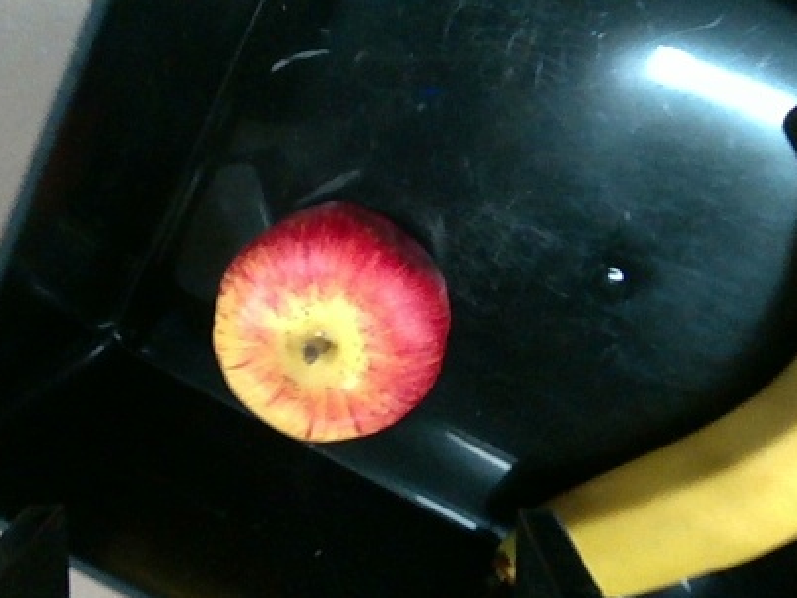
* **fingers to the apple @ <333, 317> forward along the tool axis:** 0.05 m.
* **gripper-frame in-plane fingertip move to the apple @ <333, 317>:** Right: 0.01 m, then up: 0.04 m.
